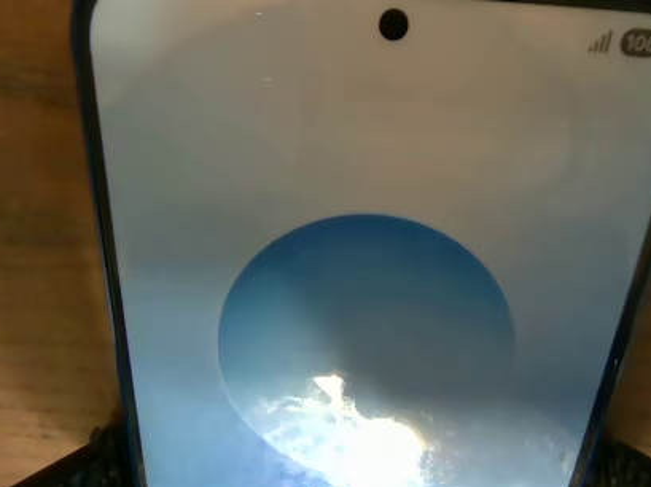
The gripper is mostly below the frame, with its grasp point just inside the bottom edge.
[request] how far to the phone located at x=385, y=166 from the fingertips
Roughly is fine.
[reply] 2 inches
